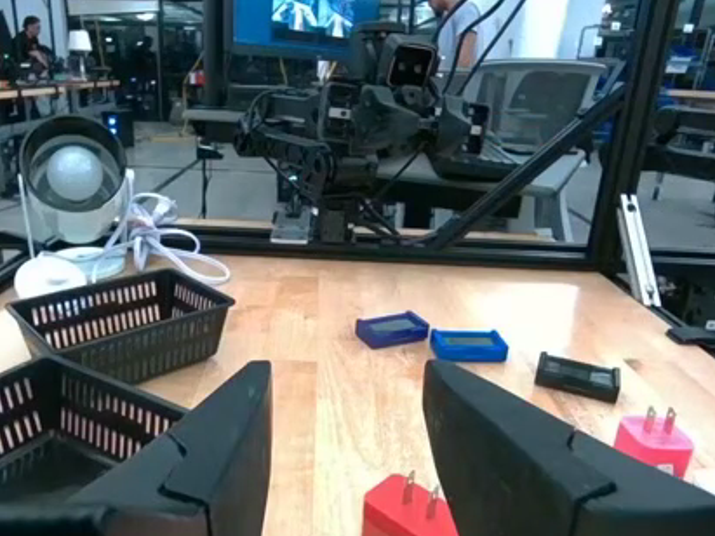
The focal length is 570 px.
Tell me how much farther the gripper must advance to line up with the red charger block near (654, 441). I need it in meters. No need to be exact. 0.18 meters.
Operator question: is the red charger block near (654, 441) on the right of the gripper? Yep.
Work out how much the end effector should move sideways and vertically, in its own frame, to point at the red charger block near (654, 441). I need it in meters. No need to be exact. 0.21 meters right, then 0.15 meters down.
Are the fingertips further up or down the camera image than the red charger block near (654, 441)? Up.
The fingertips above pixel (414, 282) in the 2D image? Nope.
